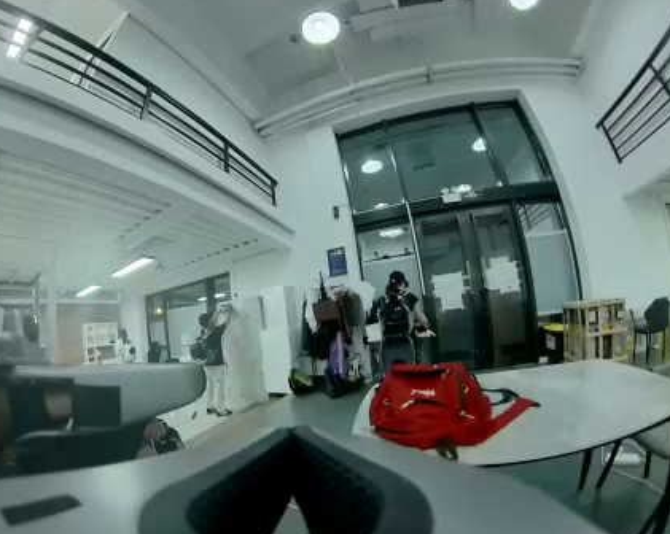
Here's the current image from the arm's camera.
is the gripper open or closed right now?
can't tell for sure from this view
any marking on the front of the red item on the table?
a small white logo
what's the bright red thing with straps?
It's a red backpack lying on the white table.
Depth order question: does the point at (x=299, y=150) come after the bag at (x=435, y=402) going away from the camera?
yes
